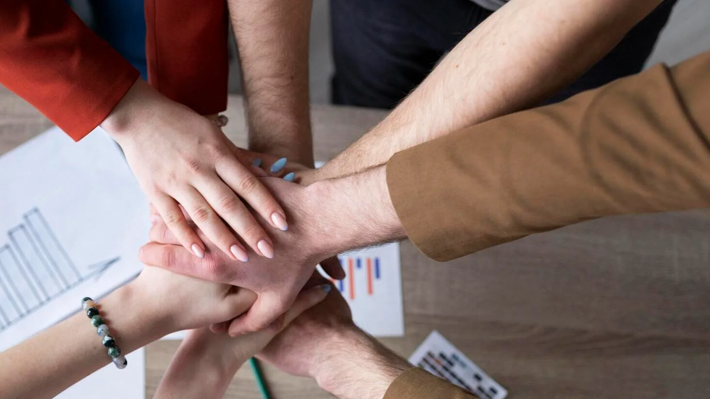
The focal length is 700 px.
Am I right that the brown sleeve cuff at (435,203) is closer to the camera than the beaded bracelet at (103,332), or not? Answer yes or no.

yes

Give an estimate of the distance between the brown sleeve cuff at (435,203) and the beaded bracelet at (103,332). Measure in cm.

Estimated: 33.4 cm.

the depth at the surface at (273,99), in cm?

74.3 cm.

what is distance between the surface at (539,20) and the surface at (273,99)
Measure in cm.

approx 28.5 cm

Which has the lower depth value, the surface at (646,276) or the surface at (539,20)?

That's the surface at (539,20).

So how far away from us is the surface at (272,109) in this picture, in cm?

74.6 cm.

